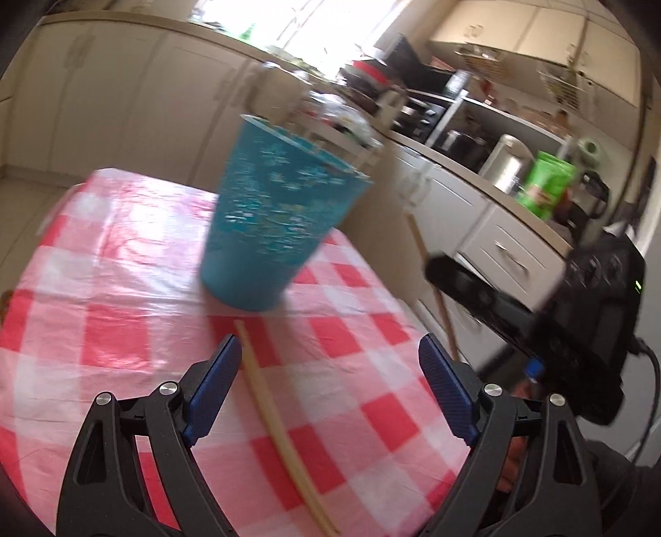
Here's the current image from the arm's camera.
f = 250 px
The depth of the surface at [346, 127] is seven hundred ninety-nine millimetres.
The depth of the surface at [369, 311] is three hundred sixty-four millimetres.
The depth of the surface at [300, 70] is seven hundred forty-four millimetres.
